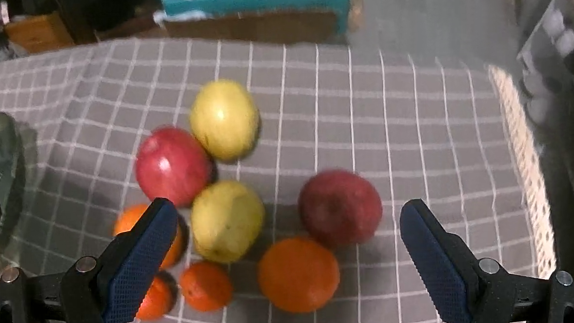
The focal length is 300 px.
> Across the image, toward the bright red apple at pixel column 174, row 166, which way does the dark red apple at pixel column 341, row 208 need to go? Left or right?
left
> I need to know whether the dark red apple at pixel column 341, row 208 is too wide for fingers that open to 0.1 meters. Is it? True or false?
false
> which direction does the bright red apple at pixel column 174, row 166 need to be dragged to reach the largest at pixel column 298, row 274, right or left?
right
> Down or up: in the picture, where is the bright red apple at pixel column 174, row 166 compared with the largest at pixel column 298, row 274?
up
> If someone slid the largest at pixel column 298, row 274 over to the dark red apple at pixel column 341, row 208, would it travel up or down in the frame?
up
